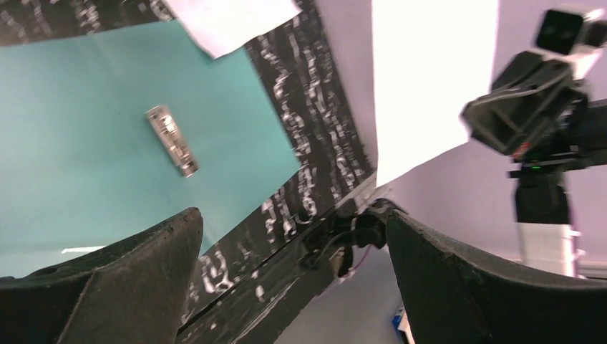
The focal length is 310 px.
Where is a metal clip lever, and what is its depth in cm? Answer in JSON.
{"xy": [159, 115], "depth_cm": 40.9}
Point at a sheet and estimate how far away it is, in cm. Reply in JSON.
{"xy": [433, 41], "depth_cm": 21.6}
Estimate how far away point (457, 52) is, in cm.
24.6
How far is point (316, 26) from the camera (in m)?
0.733
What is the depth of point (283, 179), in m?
0.570
